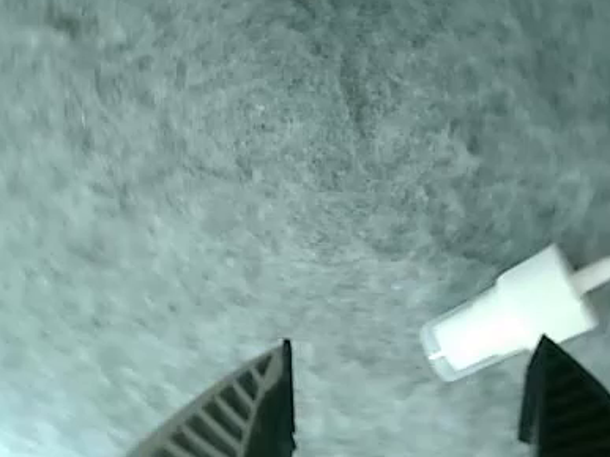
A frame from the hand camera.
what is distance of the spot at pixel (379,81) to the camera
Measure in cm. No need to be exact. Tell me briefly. Roughly 20 cm from the viewpoint.
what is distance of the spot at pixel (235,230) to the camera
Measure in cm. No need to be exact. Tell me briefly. Roughly 22 cm from the viewpoint.
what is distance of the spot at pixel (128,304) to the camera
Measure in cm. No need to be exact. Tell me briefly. Roughly 23 cm from the viewpoint.
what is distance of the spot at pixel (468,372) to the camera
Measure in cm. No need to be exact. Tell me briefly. Roughly 20 cm from the viewpoint.
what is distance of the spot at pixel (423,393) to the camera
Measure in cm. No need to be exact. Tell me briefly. Roughly 21 cm from the viewpoint.
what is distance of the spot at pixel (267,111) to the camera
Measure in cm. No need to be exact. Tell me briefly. Roughly 21 cm from the viewpoint.
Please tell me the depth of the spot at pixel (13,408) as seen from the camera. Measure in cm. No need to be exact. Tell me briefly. Maybe 26 cm.
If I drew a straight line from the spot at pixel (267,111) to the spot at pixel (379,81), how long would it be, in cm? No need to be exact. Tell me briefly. Around 3 cm, point to point.
